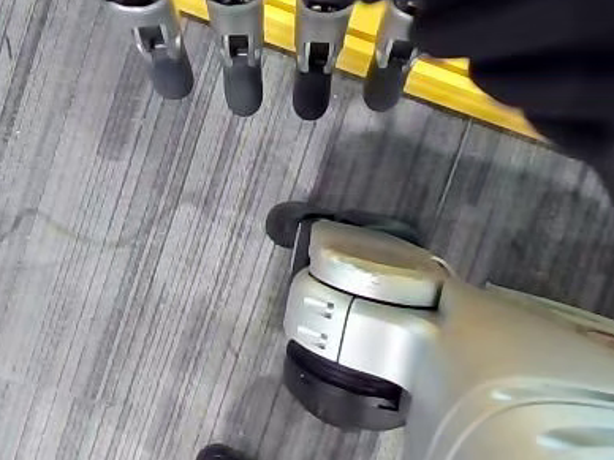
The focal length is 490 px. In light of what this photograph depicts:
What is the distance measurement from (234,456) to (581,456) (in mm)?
563

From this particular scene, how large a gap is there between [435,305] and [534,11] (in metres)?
0.247

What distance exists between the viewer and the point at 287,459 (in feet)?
2.121

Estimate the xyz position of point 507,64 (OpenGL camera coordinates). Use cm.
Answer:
(2.9, 2.4, -7.3)

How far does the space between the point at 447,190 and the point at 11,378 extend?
0.583 metres

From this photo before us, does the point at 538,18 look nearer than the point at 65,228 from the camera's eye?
Yes

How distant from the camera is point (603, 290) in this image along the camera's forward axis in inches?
24.27

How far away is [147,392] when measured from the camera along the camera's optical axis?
61.8 cm

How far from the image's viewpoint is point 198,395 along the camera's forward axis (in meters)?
0.624

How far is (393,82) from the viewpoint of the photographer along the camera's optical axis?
15.9 cm

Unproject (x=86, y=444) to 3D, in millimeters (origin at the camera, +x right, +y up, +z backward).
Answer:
(-281, -273, -621)

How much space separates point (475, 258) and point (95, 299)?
46.4 cm

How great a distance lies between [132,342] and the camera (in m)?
0.607

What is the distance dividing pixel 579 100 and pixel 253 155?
1.720 ft

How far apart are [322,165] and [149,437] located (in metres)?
0.407

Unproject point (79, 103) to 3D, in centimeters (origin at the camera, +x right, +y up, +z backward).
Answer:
(-26.8, 14.9, -55.7)

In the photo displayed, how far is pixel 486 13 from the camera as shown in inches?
2.64

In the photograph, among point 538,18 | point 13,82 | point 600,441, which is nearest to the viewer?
point 538,18

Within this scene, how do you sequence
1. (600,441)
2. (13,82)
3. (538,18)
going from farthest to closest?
(13,82) → (600,441) → (538,18)

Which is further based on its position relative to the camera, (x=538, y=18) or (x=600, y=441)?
(x=600, y=441)

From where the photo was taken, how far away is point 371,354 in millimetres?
277

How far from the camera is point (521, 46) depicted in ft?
0.224

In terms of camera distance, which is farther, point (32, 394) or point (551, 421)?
point (32, 394)
